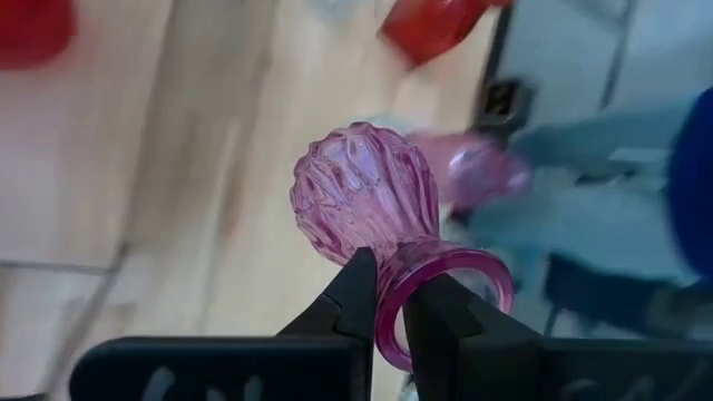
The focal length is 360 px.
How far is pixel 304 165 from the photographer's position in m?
0.141

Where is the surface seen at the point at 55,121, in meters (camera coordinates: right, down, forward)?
(-0.174, -0.046, 0.204)

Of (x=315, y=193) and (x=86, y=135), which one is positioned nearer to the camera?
(x=315, y=193)

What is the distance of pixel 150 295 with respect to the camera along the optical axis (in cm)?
27.8

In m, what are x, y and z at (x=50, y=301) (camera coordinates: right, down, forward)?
(-0.216, 0.069, 0.250)

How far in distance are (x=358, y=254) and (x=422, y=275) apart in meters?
0.023

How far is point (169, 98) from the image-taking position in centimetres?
26.5

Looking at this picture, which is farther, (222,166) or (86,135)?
(222,166)

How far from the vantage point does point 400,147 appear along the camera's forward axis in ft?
0.440

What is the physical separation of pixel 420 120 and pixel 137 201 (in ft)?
0.850

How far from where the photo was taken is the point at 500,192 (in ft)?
0.843

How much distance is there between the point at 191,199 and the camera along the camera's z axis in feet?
0.922

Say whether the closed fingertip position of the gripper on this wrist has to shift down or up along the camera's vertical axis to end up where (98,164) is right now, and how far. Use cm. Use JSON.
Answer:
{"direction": "up", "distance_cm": 4.3}

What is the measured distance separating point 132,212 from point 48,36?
130mm

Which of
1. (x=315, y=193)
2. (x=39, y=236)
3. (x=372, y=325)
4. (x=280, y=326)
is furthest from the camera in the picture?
(x=280, y=326)

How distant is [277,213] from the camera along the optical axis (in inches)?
12.31

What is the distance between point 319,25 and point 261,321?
26.2 cm

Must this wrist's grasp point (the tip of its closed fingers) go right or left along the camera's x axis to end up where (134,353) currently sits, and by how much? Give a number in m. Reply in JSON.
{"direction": "left", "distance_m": 0.031}

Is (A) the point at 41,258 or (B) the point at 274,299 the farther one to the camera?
(B) the point at 274,299

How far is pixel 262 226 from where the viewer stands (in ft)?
1.012

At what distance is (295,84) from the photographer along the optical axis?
305 mm

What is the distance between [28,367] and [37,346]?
1.4cm

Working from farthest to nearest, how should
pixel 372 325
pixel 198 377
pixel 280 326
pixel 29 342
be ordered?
pixel 280 326, pixel 29 342, pixel 372 325, pixel 198 377

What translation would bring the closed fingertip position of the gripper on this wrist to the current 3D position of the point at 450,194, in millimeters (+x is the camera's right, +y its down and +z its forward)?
(60, -26, 165)

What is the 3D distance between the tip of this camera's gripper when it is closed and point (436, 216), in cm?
2.5

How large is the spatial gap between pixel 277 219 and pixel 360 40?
0.579 feet

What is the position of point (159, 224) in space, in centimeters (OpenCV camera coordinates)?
(-15.2, 1.6, 27.4)
